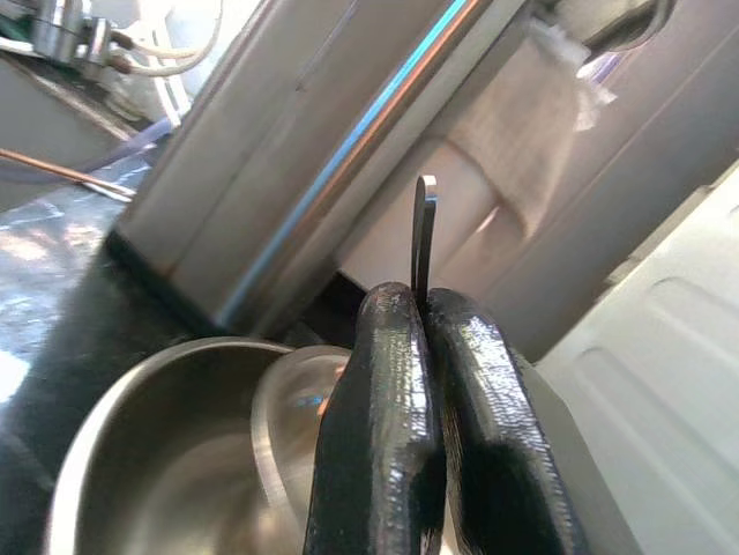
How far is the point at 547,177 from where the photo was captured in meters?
0.387

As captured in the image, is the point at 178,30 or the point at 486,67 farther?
the point at 178,30

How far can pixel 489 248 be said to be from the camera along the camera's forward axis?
0.417 m

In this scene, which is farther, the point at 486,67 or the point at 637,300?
the point at 637,300

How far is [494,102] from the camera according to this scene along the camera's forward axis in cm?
36.3

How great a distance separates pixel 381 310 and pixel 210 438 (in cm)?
14.1

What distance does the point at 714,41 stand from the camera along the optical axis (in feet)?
1.253

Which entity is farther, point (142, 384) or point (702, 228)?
point (702, 228)

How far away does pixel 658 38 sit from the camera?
37.3cm

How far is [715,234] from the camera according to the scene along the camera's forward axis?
15.49 inches

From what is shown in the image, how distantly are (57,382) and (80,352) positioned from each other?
0.066ft

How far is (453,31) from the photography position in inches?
8.41

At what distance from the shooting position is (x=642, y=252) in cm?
45.0

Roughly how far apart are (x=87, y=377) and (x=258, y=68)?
16.2 centimetres

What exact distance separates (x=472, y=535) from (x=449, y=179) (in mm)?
344

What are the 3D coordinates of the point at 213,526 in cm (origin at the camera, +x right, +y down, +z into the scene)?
(-5.7, 9.4, 16.7)

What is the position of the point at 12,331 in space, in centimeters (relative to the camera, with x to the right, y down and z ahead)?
(-13.9, 2.3, 17.8)
